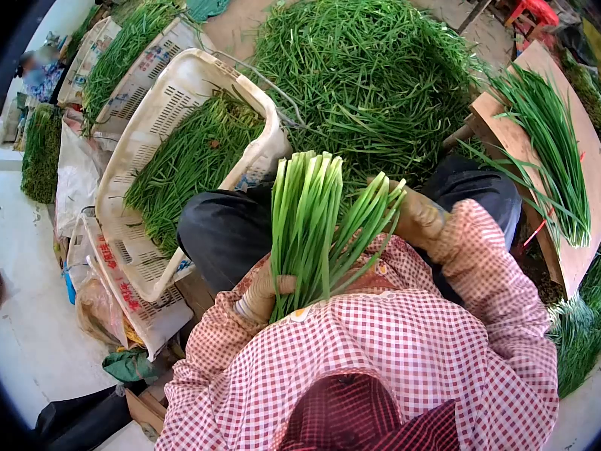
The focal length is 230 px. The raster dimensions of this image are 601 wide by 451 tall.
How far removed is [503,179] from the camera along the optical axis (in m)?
0.266

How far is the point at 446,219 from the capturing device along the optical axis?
0.864 ft

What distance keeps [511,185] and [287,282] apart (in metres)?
0.399

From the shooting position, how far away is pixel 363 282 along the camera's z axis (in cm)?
31.7

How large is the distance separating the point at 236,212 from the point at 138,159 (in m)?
0.620

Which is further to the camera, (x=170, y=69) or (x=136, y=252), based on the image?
(x=136, y=252)

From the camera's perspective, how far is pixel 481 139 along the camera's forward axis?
36.9cm

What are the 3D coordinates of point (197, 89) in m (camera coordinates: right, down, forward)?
(-0.370, -0.467, 0.644)

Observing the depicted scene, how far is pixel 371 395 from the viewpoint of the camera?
154 millimetres

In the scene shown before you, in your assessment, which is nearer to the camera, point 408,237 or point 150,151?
point 408,237

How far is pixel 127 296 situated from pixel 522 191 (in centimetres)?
123.7

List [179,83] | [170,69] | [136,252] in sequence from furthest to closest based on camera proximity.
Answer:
[136,252]
[179,83]
[170,69]

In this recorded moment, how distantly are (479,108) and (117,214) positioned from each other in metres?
1.171

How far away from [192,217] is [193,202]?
0.032 metres

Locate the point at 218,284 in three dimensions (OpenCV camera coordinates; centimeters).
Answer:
(-14.1, 10.0, 37.0)

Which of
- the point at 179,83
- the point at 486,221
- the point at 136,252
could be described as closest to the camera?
the point at 486,221

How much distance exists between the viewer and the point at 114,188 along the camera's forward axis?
66.2cm

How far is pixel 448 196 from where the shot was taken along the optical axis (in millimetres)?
353

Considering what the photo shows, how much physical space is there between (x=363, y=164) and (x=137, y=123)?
0.759 m

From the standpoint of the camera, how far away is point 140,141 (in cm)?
64.1

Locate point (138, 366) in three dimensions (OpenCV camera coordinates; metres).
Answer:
(-0.599, 0.512, 0.565)

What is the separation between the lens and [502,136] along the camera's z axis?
0.962ft

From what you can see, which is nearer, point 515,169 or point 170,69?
point 515,169
